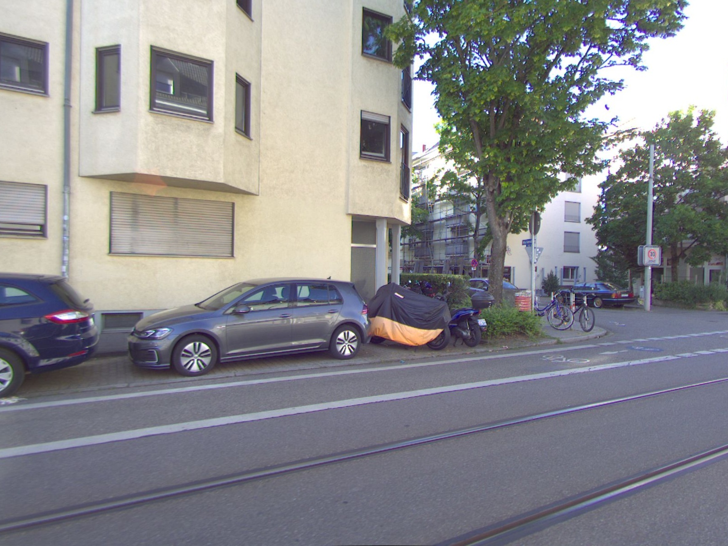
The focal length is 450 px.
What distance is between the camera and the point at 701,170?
24507mm

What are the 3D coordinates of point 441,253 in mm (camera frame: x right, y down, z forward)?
(8158, -1985, 46670)

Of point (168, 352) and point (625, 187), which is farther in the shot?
point (625, 187)

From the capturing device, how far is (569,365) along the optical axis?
7.47 metres

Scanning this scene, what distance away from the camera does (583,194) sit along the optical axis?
137ft

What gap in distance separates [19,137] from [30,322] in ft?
16.6

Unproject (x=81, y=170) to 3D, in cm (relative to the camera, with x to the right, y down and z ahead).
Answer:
(-573, -200, 942)

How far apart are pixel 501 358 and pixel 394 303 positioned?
2.42m

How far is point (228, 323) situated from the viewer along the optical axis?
23.8 ft

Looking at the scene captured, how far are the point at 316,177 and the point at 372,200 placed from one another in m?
1.66

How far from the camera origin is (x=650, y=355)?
8449 mm

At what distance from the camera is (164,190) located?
403 inches

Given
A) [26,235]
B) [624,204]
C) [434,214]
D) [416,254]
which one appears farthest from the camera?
[416,254]

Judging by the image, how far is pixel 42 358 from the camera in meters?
5.98

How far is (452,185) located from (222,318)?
3186 cm

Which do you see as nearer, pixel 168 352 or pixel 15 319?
pixel 15 319

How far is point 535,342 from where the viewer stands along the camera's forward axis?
9.96 meters

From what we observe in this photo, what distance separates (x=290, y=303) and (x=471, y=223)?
36.0 metres

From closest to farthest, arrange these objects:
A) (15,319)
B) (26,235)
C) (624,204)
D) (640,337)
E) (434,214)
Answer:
(15,319) → (26,235) → (640,337) → (624,204) → (434,214)

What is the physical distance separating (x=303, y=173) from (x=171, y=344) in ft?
20.1

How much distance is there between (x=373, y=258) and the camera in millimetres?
12956

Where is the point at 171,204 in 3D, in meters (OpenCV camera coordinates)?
(-4.34, -1.49, 10.37)

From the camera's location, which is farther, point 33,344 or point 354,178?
point 354,178
